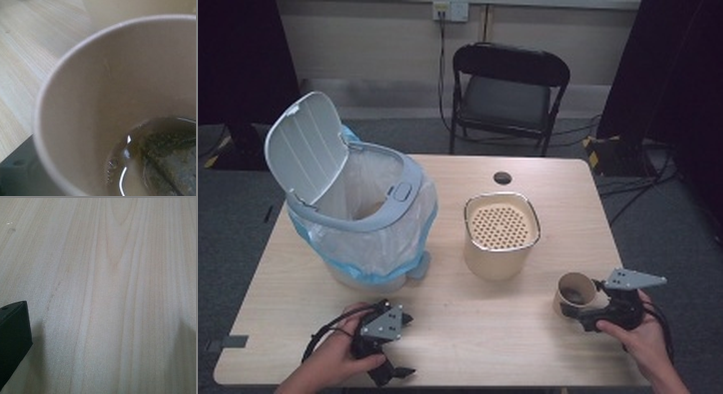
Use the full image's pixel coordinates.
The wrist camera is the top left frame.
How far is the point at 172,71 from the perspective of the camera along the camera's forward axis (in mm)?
99

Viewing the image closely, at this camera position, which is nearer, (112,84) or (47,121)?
(47,121)

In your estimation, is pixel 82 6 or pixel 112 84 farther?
pixel 82 6

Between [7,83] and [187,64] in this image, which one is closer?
[187,64]

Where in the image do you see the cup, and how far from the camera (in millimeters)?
[172,130], 102 millimeters

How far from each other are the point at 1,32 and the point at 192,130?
257 millimetres

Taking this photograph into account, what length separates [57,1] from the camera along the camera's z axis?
12.47 inches

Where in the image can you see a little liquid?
(138,190)

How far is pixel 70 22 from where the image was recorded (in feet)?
0.90

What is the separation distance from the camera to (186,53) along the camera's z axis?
9.5 cm

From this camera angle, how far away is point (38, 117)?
2.53 inches

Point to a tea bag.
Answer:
(182, 177)

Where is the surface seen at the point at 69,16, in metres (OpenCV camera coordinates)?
(-0.029, -0.087, 0.285)

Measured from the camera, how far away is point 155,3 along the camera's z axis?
0.17 metres

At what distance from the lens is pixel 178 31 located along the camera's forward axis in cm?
9.0

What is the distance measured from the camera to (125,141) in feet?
0.35

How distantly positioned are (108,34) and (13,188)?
2.30 inches

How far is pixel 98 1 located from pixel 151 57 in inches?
4.59

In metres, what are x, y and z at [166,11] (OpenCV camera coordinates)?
(0.049, -0.062, 0.175)
